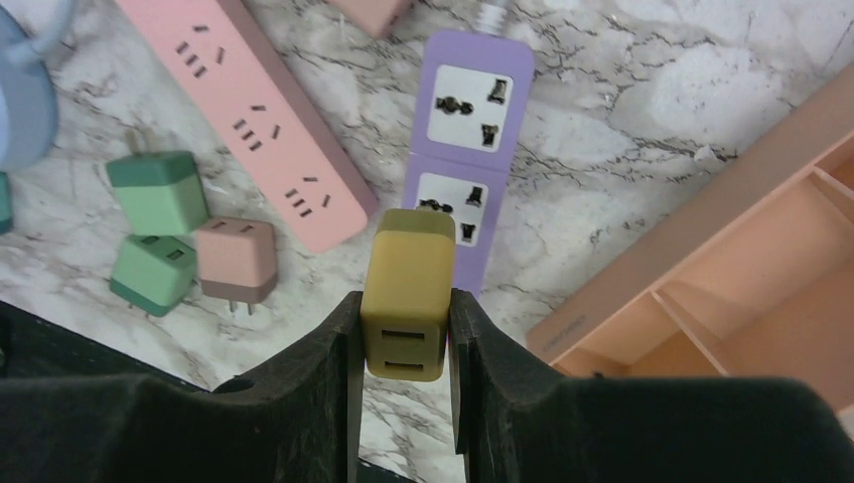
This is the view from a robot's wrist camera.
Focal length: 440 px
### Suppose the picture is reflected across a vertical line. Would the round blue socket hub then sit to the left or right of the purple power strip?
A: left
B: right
B

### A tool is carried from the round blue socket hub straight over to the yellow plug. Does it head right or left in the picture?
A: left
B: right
B

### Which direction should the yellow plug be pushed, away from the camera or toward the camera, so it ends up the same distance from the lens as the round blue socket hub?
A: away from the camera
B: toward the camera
A

